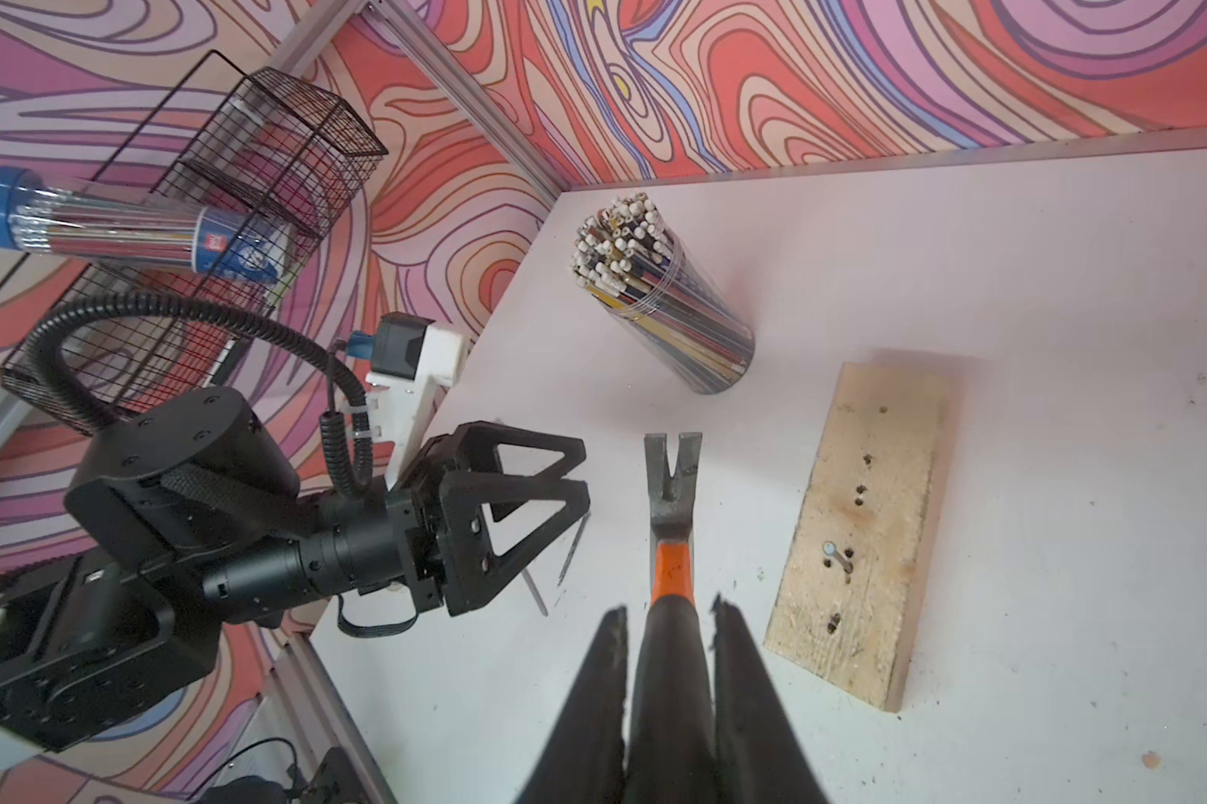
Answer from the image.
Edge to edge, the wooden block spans 3.3 inches.
